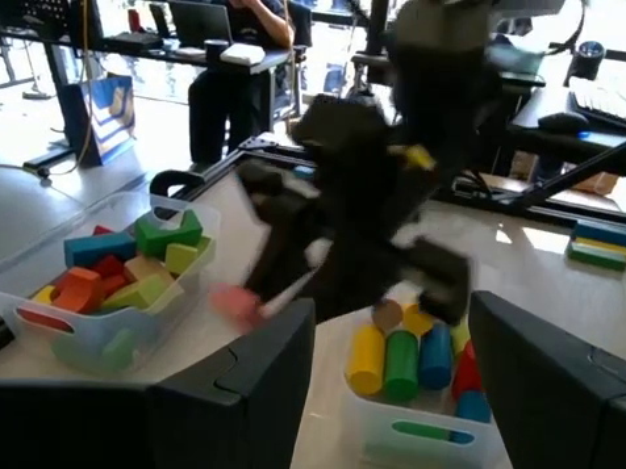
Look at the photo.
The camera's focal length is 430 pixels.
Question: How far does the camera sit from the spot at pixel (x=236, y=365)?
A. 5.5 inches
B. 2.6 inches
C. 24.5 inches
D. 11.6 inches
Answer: B

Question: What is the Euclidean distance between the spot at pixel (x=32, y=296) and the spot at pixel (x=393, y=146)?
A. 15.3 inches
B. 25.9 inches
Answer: A

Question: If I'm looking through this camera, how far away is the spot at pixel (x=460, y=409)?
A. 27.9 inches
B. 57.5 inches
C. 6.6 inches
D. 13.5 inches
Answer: D

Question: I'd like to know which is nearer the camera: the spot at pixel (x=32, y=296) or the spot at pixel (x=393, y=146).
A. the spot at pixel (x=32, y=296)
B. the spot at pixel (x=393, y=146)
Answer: B

